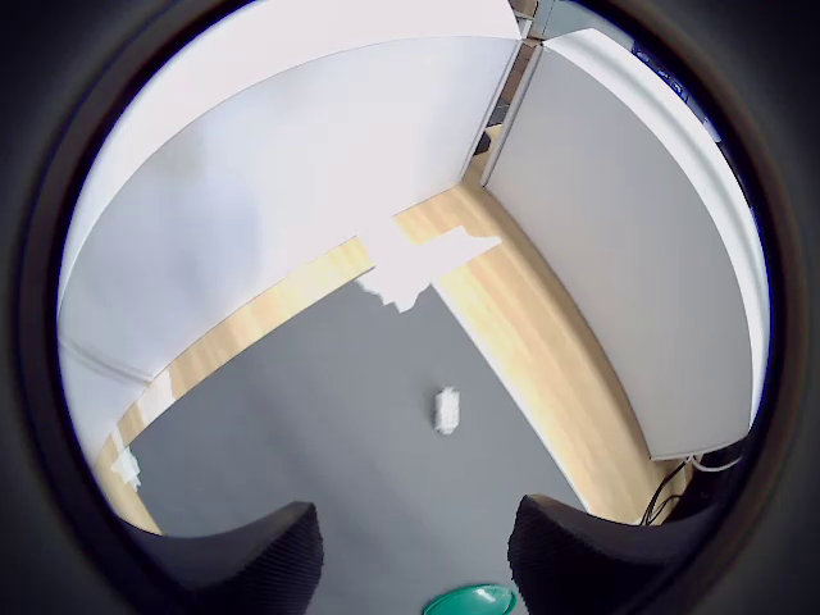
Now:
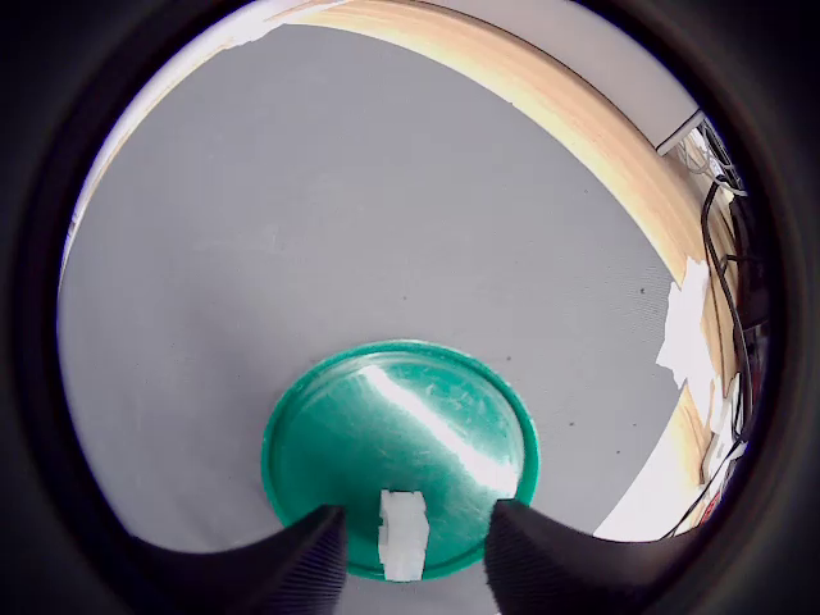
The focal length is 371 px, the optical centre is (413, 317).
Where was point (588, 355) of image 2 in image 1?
hidden
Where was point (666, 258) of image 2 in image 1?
hidden
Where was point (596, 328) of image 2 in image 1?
hidden
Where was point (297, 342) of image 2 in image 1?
[451, 581]
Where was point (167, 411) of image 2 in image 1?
[376, 595]
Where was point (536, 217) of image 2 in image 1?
hidden
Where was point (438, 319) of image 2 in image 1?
[500, 573]
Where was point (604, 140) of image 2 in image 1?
[612, 478]
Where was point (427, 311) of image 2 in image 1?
[497, 572]
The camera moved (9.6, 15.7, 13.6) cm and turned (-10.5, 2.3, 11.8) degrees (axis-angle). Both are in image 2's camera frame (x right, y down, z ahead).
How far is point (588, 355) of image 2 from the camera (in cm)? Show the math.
Same point in image 1: hidden, so can't triangulate
Depth ≈ 11.5 cm
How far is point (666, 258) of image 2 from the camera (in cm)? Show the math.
Same point in image 1: hidden, so can't triangulate
Depth ≈ 12.9 cm
